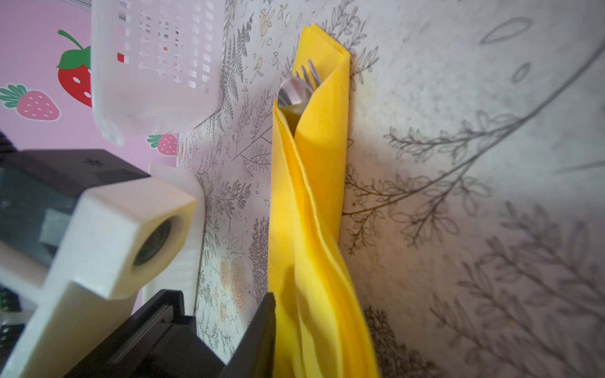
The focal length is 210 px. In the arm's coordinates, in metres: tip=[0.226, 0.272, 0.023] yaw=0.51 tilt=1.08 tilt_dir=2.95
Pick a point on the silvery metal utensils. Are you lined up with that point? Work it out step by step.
Silvery metal utensils: pixel (296, 87)
Going straight down, the gripper lands at: (320, 298)
Offset right in the image ≈ 0.006 m, ignoring height (the point only appears left of the landing spot because of the viewpoint)
Offset up in the image ≈ 0.093 m
Image right, in the arm's axes = (cos(yaw), sin(yaw)) = (cos(0.51), sin(0.51)) = (0.873, 0.488)
Image up, in the arm's axes = (-sin(yaw), cos(yaw)) = (-0.488, 0.873)
Move = offset right × image right + offset up × image up = 0.006 × (0.873, 0.488) + 0.093 × (-0.488, 0.873) = (-0.040, 0.084) m
New position = tip + move = (0.226, 0.272) + (-0.040, 0.084) = (0.186, 0.356) m
Distance to move = √((-0.040)² + 0.084²) = 0.093 m
Lined up (within 0.02 m)? 0.093 ≥ 0.02, so no
